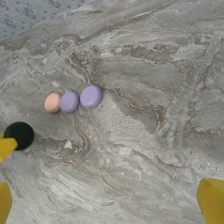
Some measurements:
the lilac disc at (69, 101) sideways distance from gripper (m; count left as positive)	0.072
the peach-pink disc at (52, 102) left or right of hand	left
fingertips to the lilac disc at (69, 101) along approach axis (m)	0.327
